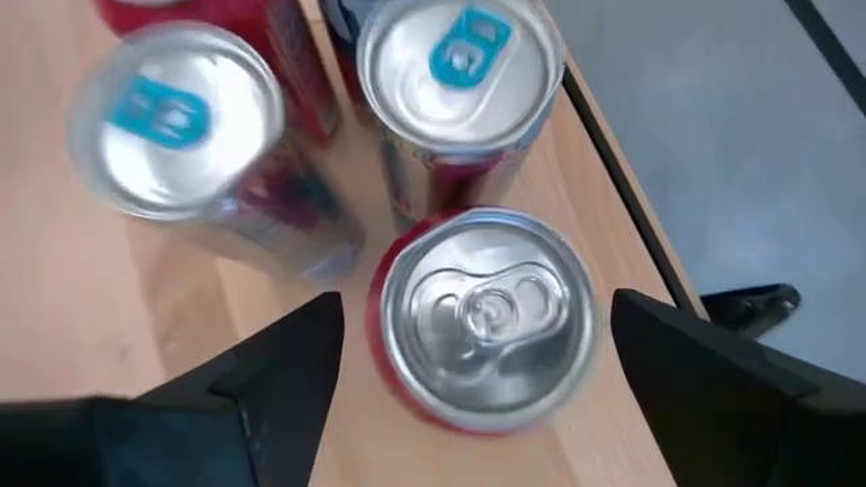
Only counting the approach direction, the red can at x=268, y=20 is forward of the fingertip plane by 3 in.
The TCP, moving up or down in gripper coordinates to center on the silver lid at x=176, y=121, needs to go 2 in up.
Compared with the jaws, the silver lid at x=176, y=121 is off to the left.
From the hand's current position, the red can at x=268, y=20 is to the left.
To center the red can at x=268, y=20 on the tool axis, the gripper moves 3 in left and 3 in up.
